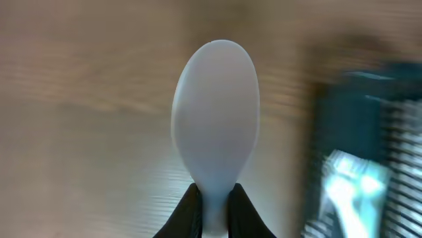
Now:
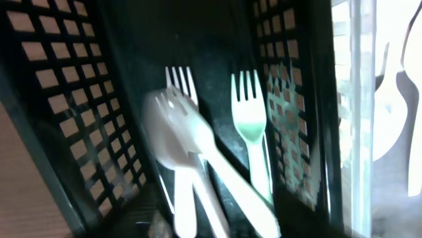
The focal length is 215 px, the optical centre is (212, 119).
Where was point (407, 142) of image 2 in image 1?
out of view
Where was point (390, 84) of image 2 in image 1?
out of view
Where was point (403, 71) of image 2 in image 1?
out of view
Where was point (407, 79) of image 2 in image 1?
out of view
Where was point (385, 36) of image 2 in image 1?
out of view
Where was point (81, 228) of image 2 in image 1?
on the gripper
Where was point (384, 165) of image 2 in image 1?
out of view
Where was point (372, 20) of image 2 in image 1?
out of view
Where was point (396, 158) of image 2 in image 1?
out of view
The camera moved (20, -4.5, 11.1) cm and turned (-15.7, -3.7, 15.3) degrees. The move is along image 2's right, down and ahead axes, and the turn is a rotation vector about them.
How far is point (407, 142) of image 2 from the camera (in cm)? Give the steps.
Same point in image 1: out of view, so can't triangulate
Estimated depth ≈ 17.7 cm
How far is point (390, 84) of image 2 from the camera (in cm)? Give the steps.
Same point in image 1: out of view, so can't triangulate
Estimated depth ≈ 15.9 cm
